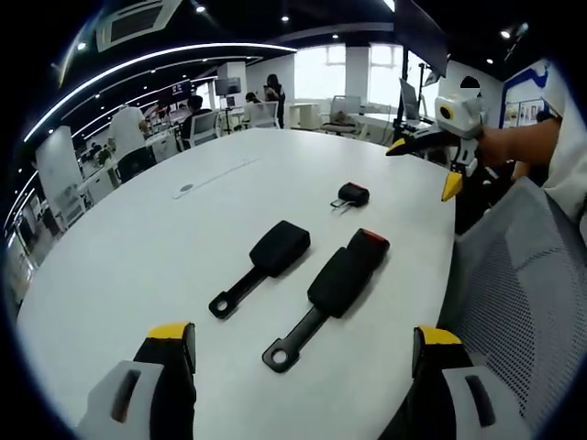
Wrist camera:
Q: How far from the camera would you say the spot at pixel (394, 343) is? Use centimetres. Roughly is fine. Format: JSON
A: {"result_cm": 16}
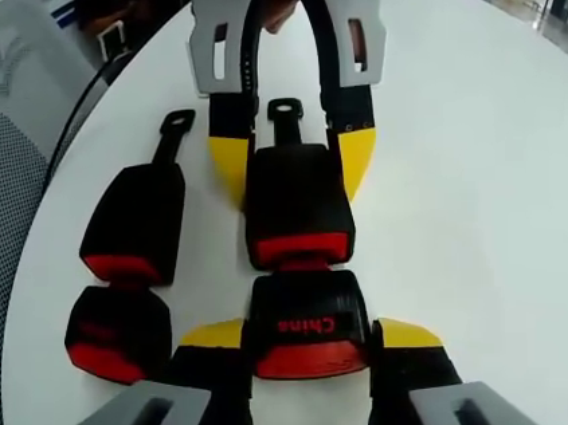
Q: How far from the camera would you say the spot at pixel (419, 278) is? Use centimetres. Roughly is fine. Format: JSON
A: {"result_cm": 14}
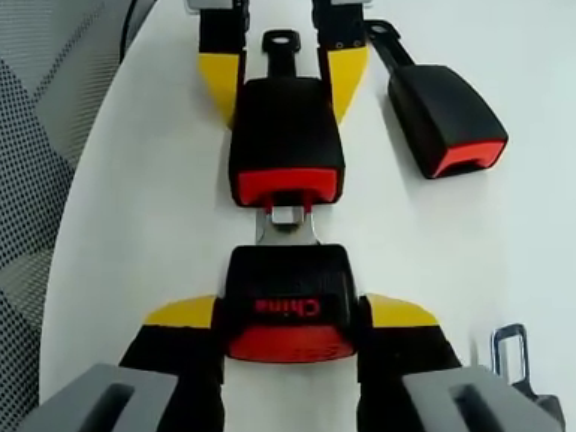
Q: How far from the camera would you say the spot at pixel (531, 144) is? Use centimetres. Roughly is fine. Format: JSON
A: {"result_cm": 18}
